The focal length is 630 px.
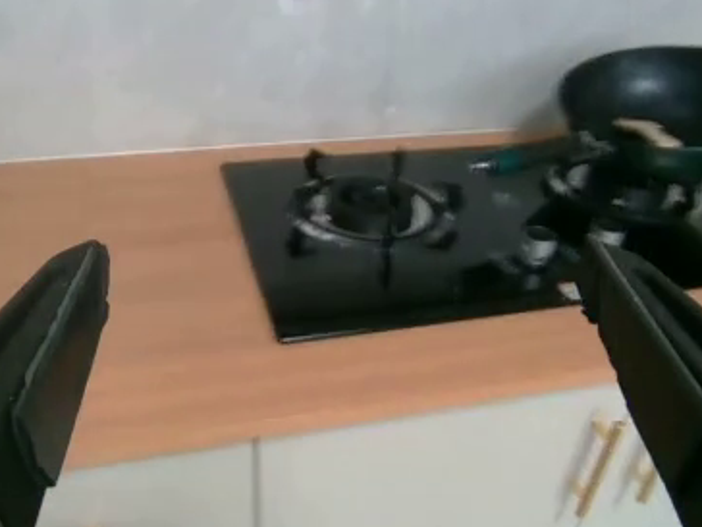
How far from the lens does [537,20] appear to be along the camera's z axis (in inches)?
40.48

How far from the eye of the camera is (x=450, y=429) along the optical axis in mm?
586

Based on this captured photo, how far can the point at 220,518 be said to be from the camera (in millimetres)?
578

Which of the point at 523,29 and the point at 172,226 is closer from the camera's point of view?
the point at 172,226

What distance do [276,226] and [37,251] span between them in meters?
0.272

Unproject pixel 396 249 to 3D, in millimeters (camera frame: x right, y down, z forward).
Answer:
(50, -15, 733)

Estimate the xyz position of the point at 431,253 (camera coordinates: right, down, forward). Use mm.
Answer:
(89, -10, 734)

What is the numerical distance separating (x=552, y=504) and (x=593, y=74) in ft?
1.801

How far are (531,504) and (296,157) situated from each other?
569mm

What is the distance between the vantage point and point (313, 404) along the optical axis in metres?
0.526

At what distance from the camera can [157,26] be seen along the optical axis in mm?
858

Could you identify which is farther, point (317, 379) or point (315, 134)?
point (315, 134)

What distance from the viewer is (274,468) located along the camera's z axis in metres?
0.554

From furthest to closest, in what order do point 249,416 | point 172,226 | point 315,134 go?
point 315,134 > point 172,226 > point 249,416

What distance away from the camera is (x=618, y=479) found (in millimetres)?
746

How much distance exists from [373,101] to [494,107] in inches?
8.72

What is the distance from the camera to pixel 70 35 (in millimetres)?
831

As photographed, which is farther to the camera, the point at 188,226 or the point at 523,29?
the point at 523,29

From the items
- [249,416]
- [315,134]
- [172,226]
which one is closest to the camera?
[249,416]

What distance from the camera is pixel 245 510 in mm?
584

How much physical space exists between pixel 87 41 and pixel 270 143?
309mm

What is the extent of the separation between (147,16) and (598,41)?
2.383 ft

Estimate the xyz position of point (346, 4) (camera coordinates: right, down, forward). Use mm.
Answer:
(-10, -375, 921)
